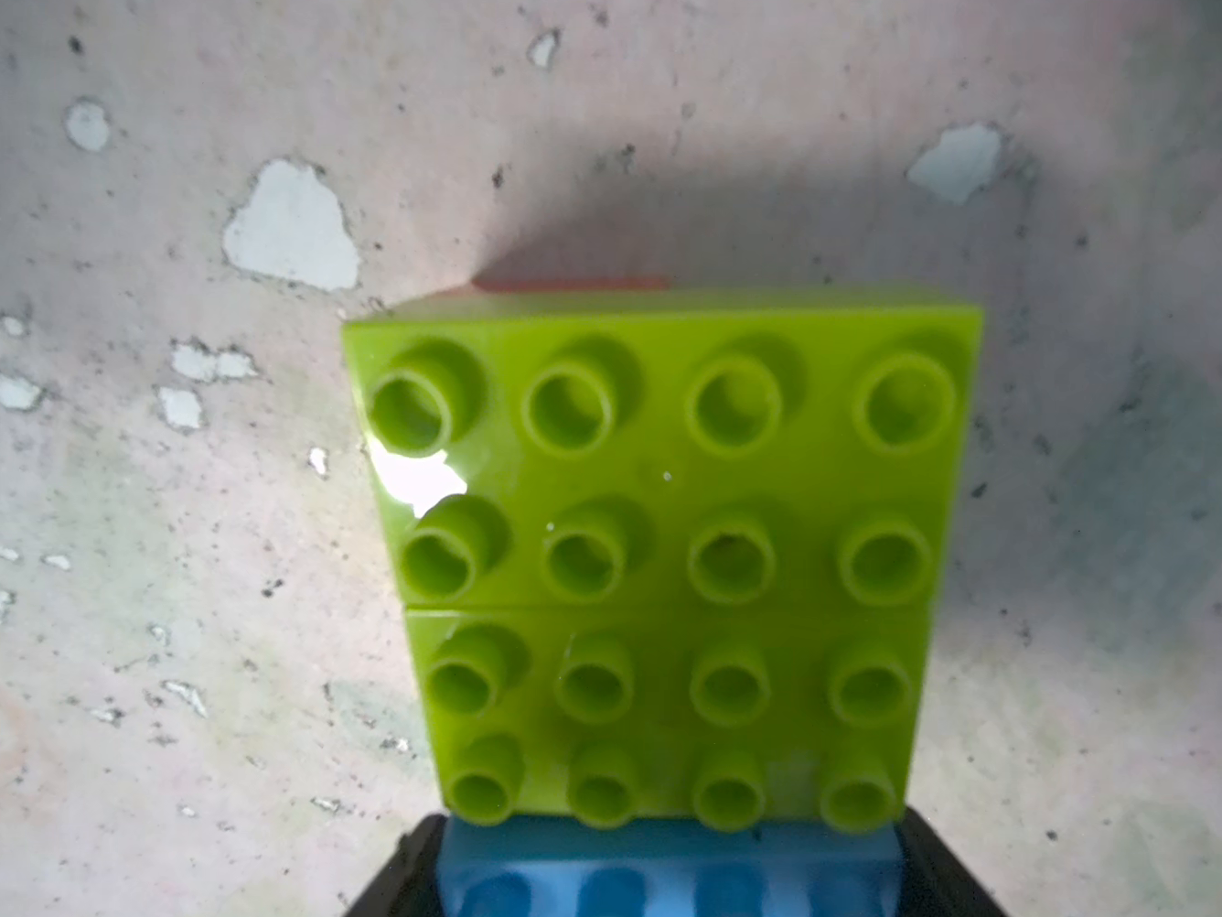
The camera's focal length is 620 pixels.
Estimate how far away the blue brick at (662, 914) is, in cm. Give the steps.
Physical size: about 6.0 cm
Opposite edges: (446, 914), (894, 914)
Apparent size = 894 - 446 = 448 px
Distance = focal length * physical size / apparent size = 620 * 6.0 / 448 = 8.3 cm
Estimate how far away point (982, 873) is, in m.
0.137
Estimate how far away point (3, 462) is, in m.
0.115
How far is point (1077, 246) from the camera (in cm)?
9.2
